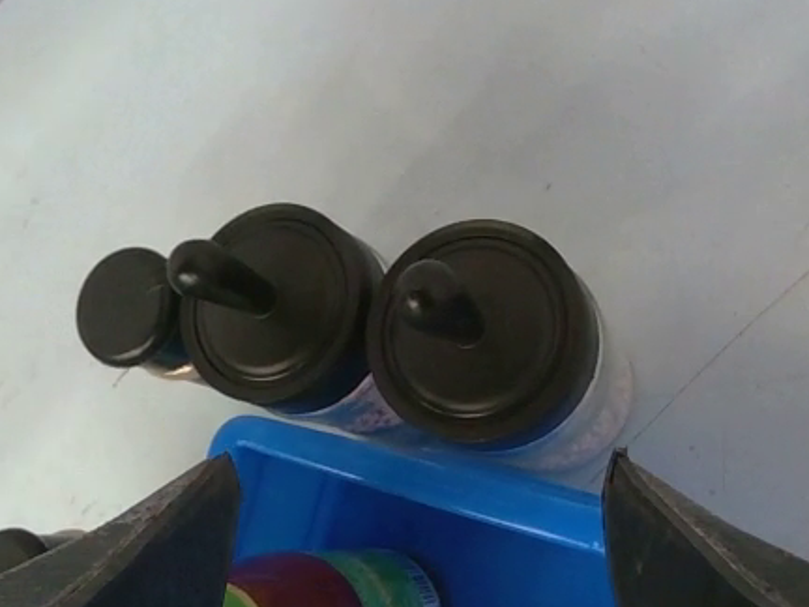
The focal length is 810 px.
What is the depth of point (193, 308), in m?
0.25
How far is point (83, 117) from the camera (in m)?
0.43
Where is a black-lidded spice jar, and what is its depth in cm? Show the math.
Location: (499, 366)
Edges: (466, 447), (547, 243)
Size in the image = sqrt((547 - 466)^2 + (447 - 243)^2) = 219 px
Physical size ≈ 5.8 cm
Distance from the camera = focal length * physical size / size in the image = 810 * 5.8 / 219 = 21.5 cm
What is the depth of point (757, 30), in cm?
31.4
